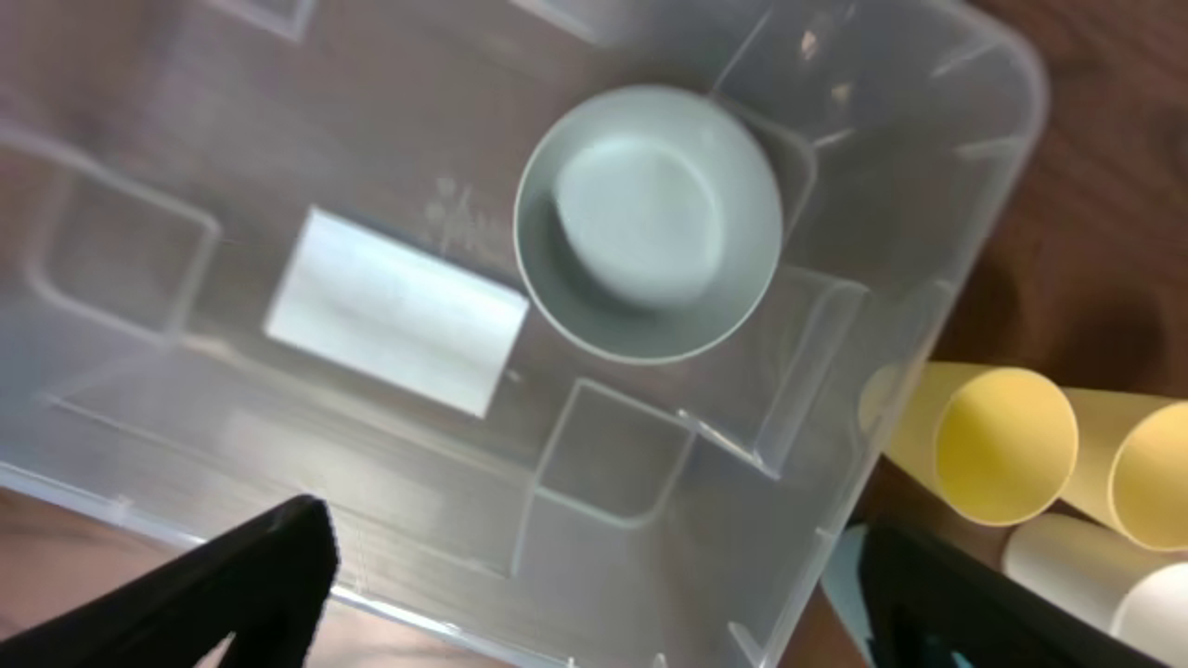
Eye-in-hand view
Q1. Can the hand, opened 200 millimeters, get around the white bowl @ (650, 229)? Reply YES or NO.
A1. YES.

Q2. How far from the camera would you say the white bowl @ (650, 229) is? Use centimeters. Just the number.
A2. 33

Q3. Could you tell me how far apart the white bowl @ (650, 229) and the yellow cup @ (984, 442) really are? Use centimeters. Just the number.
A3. 21

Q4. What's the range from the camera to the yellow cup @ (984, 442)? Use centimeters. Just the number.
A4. 31

